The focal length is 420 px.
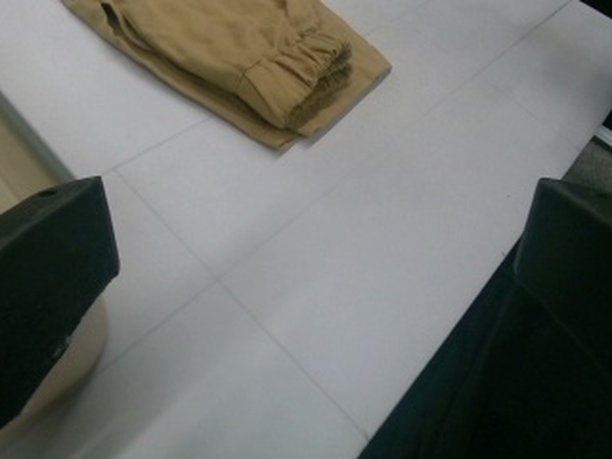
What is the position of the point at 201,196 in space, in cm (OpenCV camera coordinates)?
(-6.2, -2.0, 24.1)

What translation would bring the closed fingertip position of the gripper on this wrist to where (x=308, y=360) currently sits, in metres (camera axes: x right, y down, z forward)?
(0.002, 0.070, 0.100)

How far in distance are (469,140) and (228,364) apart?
0.808 feet

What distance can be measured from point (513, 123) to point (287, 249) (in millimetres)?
235

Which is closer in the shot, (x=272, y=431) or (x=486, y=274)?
(x=272, y=431)

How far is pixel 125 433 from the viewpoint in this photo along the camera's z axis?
17.1 centimetres

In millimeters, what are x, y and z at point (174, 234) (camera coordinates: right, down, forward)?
(-72, 3, 224)

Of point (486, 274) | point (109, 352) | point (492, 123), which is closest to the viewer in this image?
point (109, 352)

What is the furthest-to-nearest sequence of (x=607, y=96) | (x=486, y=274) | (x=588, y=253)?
(x=607, y=96) → (x=486, y=274) → (x=588, y=253)

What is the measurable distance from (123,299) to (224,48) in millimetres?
175

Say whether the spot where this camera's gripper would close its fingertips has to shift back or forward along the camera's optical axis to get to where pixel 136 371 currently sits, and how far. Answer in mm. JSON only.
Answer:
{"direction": "forward", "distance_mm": 76}

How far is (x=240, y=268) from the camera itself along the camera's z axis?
22.4 centimetres

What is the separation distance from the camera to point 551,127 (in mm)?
360

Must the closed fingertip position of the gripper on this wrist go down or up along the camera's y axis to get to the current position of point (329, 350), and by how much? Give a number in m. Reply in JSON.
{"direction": "down", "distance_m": 0.067}

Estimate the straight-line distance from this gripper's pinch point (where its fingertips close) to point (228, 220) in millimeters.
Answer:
137

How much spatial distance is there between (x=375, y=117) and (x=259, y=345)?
19.3 cm

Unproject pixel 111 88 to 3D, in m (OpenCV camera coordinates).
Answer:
(-0.129, -0.093, 0.267)

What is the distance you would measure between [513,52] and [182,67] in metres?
0.319

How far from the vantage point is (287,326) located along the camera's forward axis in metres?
0.214

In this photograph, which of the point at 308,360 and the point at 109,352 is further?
the point at 308,360

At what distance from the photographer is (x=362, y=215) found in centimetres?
26.3

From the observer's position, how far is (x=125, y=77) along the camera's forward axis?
10.85 inches

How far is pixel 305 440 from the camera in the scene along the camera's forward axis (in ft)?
0.616

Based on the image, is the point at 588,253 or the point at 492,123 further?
the point at 492,123

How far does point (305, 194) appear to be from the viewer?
0.854 ft

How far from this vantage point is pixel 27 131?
0.769 feet

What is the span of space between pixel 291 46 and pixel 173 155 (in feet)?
0.371
